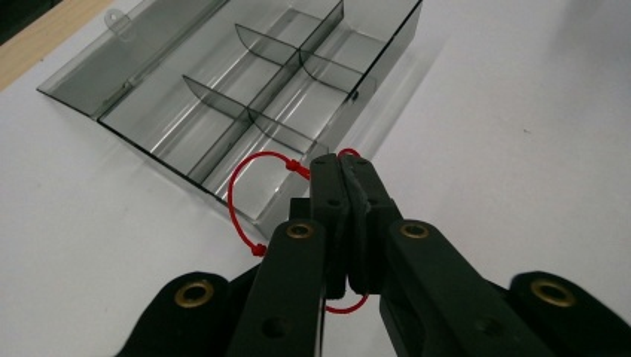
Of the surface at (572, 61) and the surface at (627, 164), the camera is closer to the surface at (627, 164).
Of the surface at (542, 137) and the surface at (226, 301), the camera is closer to the surface at (226, 301).
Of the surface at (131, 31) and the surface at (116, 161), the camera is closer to the surface at (116, 161).
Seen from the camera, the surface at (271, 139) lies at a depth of 22.0 cm.
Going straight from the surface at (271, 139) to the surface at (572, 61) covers 22.0 cm.
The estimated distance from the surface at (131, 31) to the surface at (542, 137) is 33.4 cm.
